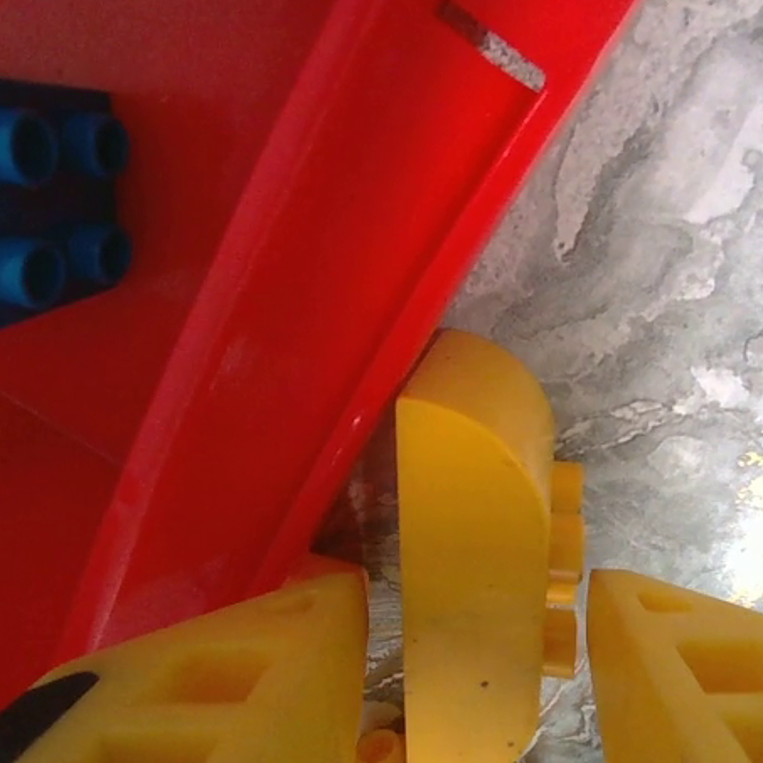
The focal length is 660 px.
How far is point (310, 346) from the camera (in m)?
0.067
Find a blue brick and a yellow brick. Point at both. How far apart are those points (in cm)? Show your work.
Blue brick: at (19, 199), depth ~ 8.7 cm
Yellow brick: at (465, 578), depth ~ 8.9 cm
Gap in the image plane ~ 7.8 cm
Depth gap = 8.9 - 8.7 = 0.2 cm
Total distance = sqrt(gap in the image plane**2 + depth gap**2) = sqrt(7.8**2 + 0.2**2) = 7.8 cm
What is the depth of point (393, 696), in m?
0.135
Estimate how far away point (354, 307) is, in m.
0.067
